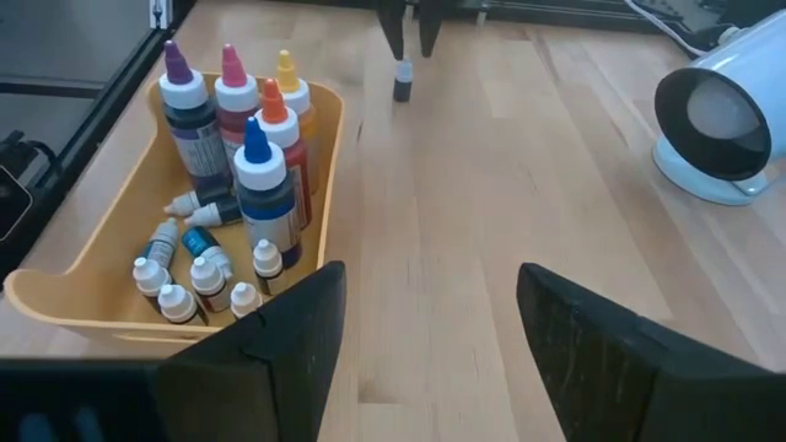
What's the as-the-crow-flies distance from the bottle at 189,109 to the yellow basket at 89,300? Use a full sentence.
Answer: The direct distance between the bottle at 189,109 and the yellow basket at 89,300 works out to 129 millimeters.
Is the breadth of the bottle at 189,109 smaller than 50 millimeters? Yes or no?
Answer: yes
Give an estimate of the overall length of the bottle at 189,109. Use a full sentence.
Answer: The object referred to as the bottle at 189,109 is roughly 105 millimeters long.
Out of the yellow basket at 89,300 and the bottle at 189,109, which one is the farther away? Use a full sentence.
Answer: Of the yellow basket at 89,300 and the bottle at 189,109, the more distant from the viewpoint is the bottle.
